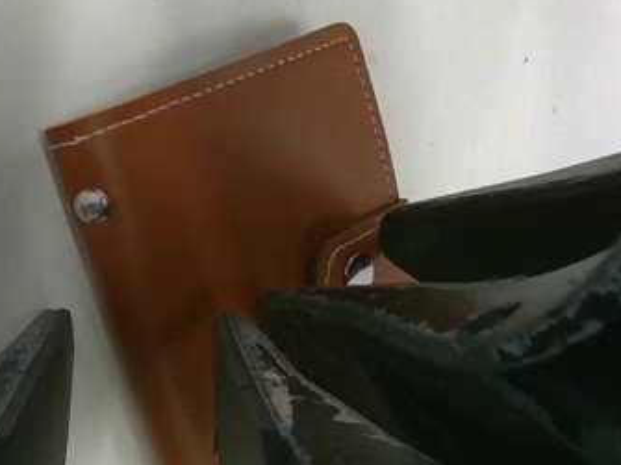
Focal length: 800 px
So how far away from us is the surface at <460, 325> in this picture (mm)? 108
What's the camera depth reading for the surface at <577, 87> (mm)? 279
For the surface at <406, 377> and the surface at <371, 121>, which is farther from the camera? surface at <371, 121>
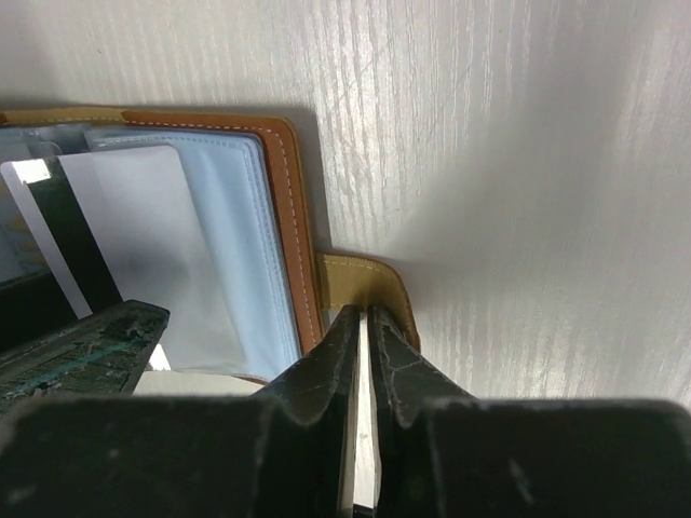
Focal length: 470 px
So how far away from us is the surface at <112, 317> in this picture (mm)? 137
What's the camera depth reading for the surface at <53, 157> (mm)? 139
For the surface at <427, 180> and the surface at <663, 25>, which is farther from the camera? surface at <427, 180>
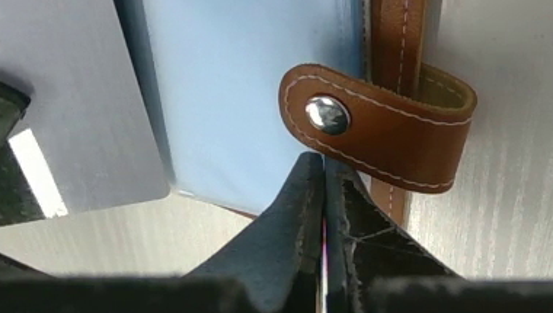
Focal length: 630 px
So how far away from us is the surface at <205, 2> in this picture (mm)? 139
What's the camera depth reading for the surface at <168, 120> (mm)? 171
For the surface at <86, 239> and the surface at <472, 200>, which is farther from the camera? surface at <86, 239>
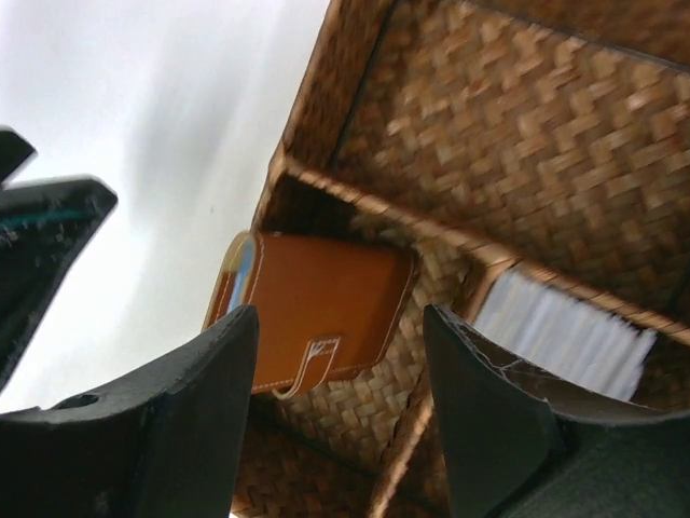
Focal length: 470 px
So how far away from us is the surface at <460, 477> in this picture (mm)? 103
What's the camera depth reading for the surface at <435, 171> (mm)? 248
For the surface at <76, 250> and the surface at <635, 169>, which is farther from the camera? surface at <635, 169>
